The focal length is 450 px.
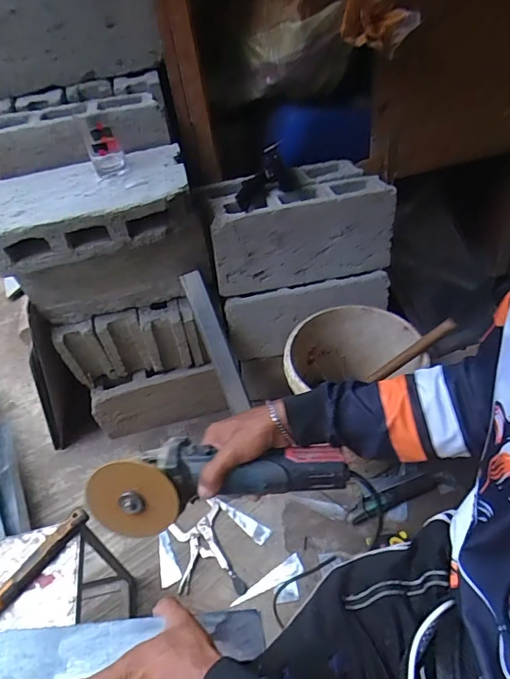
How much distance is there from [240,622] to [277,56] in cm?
102.6

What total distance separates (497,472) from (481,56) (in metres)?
1.14

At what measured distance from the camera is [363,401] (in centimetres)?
49.7

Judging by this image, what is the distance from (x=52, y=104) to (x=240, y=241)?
19.20 inches

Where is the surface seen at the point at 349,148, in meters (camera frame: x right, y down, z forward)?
(0.233, -0.474, 1.116)

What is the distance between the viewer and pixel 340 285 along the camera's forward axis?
1.06 m

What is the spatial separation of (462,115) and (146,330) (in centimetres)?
96.7

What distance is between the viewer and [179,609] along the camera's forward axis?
474 mm

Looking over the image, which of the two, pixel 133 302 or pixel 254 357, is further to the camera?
pixel 254 357

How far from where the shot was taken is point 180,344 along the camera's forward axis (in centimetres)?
110.5

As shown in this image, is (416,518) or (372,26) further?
(416,518)

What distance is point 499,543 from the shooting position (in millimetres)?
296

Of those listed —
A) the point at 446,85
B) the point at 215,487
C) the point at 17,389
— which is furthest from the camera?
the point at 17,389

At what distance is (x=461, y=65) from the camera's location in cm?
106.7

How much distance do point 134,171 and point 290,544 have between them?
2.853 feet

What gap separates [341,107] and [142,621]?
1085mm

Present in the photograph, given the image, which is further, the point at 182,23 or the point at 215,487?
the point at 182,23

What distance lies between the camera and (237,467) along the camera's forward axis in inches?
20.04

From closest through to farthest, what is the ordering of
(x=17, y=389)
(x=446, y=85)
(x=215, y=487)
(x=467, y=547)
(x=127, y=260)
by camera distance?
(x=467, y=547)
(x=215, y=487)
(x=127, y=260)
(x=446, y=85)
(x=17, y=389)

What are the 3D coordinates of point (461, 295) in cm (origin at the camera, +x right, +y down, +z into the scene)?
(71.8, -15.3, 156.7)

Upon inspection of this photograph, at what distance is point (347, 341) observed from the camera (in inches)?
44.60

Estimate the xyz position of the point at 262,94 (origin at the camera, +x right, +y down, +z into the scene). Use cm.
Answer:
(1.6, -55.2, 101.6)

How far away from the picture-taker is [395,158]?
1157mm
